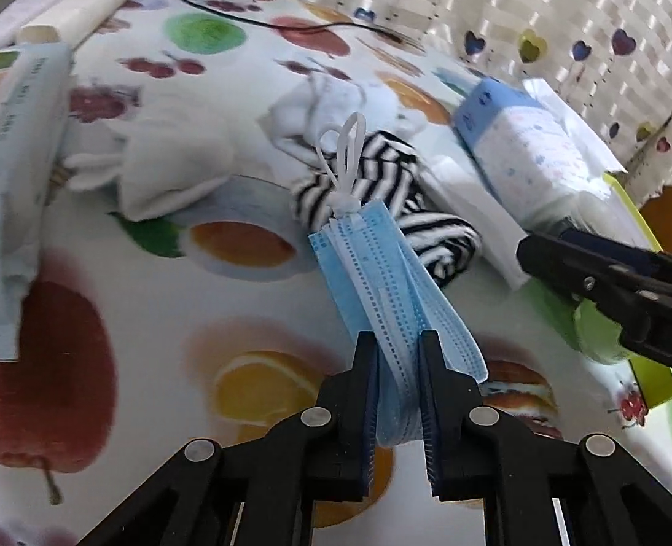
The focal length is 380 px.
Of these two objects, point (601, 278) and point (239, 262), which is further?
point (239, 262)

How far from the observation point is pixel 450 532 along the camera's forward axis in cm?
13.1

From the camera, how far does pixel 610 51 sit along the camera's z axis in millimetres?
573

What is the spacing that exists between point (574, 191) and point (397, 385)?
215 millimetres

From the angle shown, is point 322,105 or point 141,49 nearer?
point 322,105

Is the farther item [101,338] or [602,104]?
[602,104]

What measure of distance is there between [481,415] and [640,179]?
115.7cm

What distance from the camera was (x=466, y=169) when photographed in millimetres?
299

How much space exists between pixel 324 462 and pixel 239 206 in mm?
149

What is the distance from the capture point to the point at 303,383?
15.3 cm

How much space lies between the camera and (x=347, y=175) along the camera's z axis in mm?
162

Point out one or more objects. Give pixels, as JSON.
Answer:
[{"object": "striped cloth", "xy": [395, 202]}]

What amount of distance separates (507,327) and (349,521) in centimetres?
14.7

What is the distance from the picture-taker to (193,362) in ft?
0.465

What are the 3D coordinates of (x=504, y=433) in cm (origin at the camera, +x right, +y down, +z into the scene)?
(3.4, 3.4, 6.8)

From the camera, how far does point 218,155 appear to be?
168 mm

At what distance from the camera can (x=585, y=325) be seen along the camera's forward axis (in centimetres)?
22.1

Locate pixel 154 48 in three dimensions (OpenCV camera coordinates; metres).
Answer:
(-0.158, -0.177, 0.246)
